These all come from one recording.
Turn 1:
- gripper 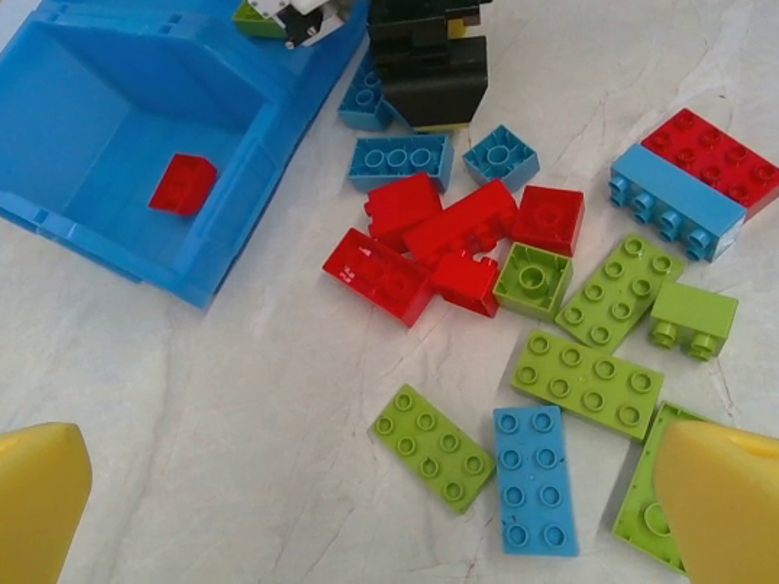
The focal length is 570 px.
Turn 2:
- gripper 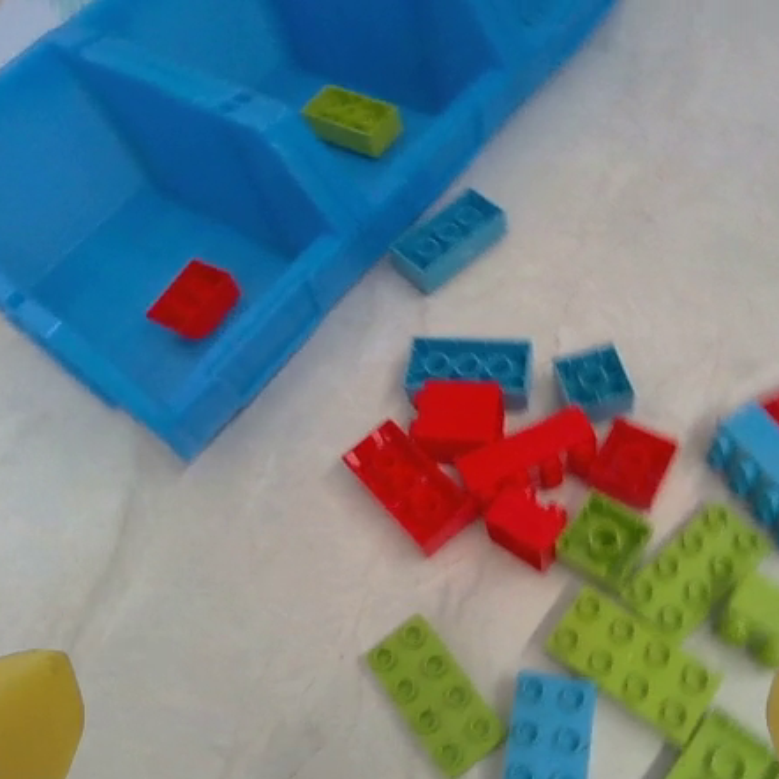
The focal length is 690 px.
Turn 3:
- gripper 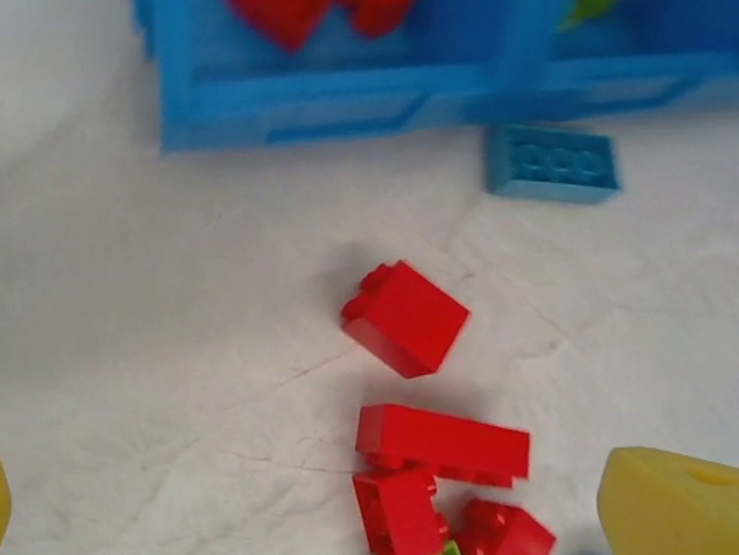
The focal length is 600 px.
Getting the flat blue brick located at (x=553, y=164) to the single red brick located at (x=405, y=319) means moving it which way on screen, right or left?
left

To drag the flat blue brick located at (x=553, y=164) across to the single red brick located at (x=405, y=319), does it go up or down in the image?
down

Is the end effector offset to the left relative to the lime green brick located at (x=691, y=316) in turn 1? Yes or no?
yes

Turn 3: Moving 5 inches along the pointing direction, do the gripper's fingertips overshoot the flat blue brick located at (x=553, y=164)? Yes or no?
no

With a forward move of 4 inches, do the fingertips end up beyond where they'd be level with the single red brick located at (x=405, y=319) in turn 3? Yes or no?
no

